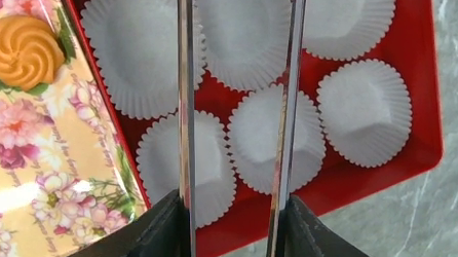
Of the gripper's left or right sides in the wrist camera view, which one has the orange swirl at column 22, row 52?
left
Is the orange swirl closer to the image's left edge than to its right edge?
yes
